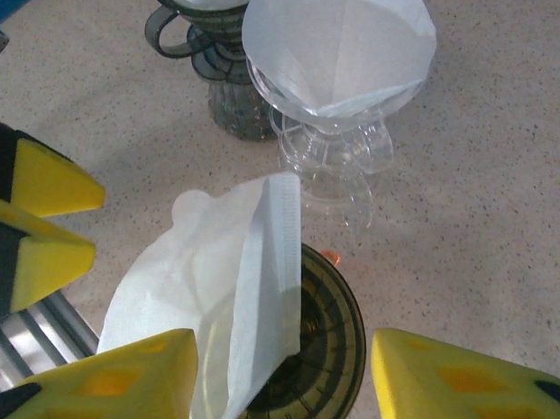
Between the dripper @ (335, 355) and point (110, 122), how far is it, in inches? 14.7 inches.
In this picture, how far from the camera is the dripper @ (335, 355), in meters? 0.167 meters.
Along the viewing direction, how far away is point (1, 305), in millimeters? 142 millimeters.
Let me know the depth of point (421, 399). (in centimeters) 6.2 centimeters.
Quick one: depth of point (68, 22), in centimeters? 46.7 centimeters.
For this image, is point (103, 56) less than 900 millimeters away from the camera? Yes.
